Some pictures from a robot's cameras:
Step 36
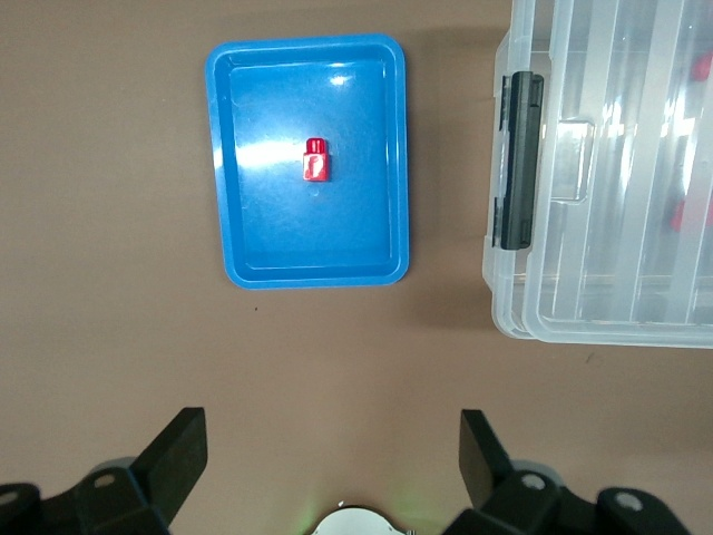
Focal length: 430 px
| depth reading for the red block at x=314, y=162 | 0.586 m. |
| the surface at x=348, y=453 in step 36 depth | 0.711 m. |
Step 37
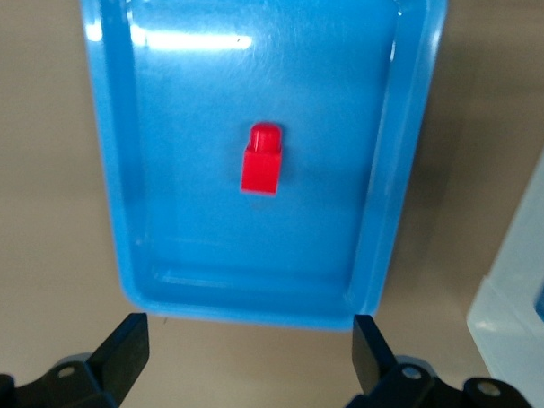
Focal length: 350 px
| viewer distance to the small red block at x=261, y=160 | 0.293 m. |
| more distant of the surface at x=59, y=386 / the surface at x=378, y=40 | The surface at x=378, y=40. |
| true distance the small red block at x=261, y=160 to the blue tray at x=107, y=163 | 0.136 m. |
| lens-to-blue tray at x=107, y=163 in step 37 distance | 0.303 m. |
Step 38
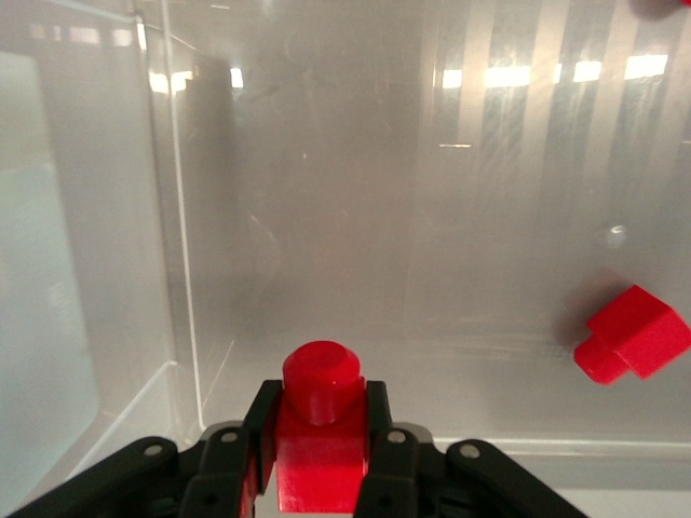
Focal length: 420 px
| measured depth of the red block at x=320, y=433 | 0.134 m. |
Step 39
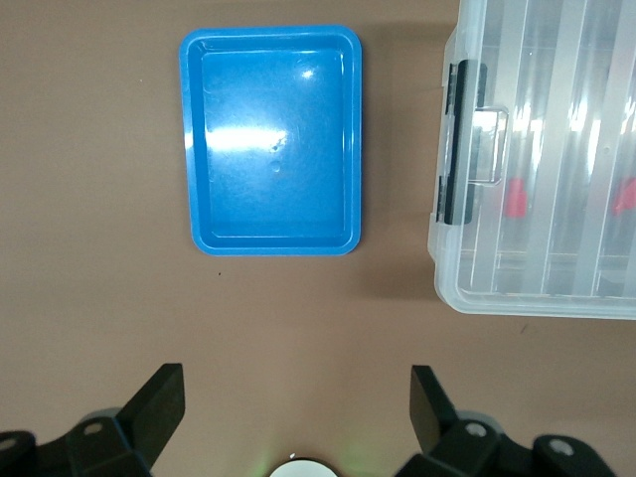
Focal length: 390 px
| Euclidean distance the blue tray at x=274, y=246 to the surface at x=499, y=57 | 0.441 m. |
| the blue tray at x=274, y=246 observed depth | 0.610 m. |
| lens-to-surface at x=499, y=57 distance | 0.565 m. |
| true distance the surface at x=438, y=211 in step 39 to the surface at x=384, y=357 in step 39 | 0.317 m. |
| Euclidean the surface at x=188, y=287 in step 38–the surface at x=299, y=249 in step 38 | 0.072 m. |
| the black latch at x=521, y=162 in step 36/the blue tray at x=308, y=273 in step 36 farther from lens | The blue tray. |
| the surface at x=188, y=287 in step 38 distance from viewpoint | 0.249 m. |
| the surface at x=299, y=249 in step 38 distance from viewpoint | 0.241 m. |
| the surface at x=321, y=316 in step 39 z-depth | 0.655 m. |
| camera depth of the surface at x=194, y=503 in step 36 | 0.738 m. |
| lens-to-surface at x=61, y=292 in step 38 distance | 0.237 m. |
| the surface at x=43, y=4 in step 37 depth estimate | 0.279 m. |
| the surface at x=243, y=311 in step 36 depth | 0.664 m. |
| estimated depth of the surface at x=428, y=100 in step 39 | 0.582 m. |
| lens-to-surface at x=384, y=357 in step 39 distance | 0.666 m. |
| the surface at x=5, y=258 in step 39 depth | 0.650 m. |
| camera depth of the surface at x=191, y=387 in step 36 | 0.692 m. |
